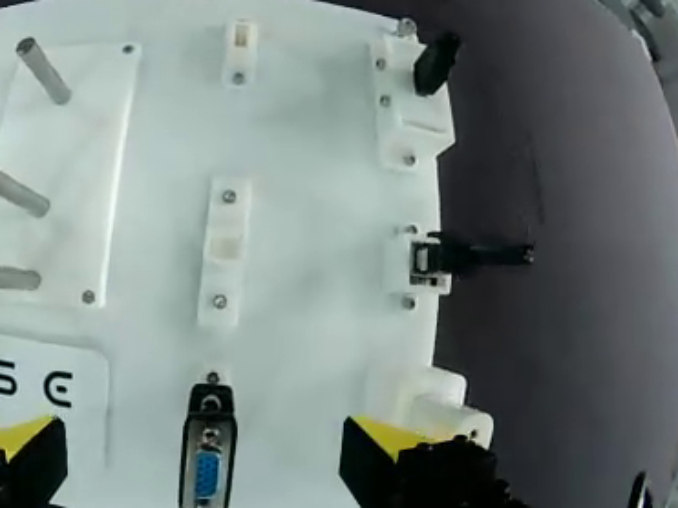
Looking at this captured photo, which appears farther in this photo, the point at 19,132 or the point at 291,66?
the point at 291,66

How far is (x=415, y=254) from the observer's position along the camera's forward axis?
5.83 inches

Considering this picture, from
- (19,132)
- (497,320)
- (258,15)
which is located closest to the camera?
(19,132)

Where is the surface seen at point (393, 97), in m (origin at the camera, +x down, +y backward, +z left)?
(-0.065, -0.155, -0.027)

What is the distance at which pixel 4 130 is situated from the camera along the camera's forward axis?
0.380ft

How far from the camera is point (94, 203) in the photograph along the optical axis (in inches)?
4.93

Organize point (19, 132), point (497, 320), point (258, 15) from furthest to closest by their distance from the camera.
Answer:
point (497, 320) → point (258, 15) → point (19, 132)

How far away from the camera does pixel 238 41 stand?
14.6 centimetres

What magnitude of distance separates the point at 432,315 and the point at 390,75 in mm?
104

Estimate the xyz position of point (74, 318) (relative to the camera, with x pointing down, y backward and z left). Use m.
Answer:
(0.024, -0.122, 0.100)

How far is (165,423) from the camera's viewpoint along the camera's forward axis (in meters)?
0.128

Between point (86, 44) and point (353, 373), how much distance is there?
19.4 centimetres

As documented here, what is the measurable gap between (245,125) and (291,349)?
0.308ft

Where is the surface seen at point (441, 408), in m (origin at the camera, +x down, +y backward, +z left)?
(0.048, -0.117, -0.036)

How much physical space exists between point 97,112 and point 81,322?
0.088 meters

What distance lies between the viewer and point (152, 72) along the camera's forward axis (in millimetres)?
144

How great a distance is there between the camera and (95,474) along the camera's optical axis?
0.115 metres

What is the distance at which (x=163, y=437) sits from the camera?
127mm

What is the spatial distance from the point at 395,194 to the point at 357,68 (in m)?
0.064

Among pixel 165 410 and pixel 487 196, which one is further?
pixel 487 196

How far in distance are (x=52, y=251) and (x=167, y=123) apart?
0.232ft

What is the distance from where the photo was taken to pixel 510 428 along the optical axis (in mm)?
188

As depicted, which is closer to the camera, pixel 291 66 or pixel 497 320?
pixel 291 66
